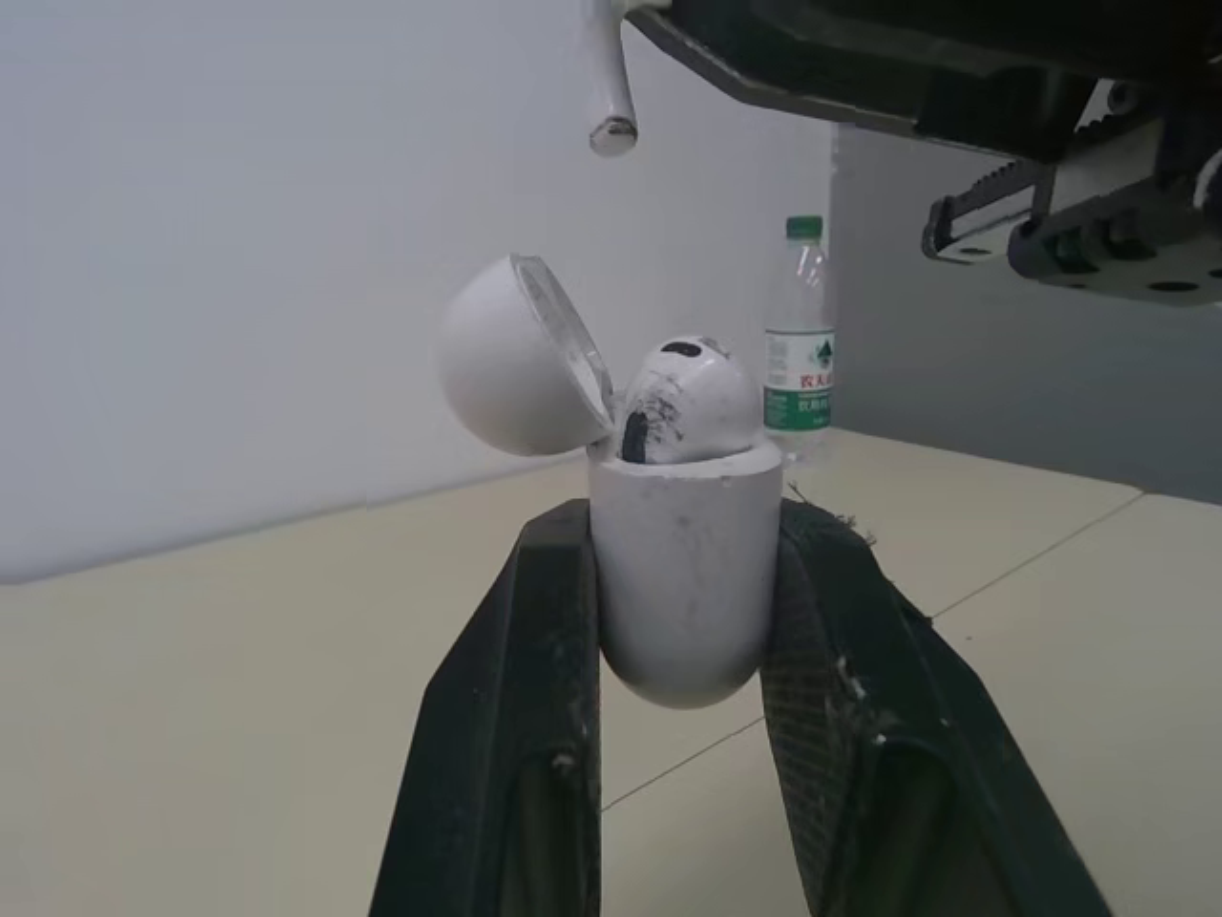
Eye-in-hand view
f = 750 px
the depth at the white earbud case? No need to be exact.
0.08 m
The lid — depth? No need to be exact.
0.07 m
